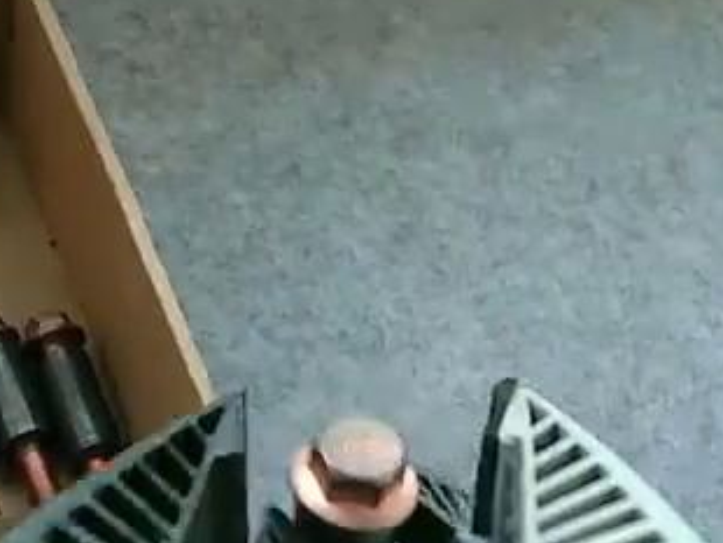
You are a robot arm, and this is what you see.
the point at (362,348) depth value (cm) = 39
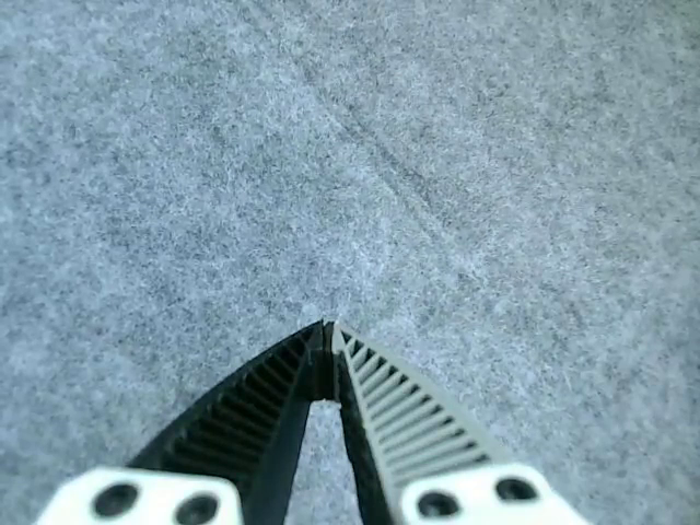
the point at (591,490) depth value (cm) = 15
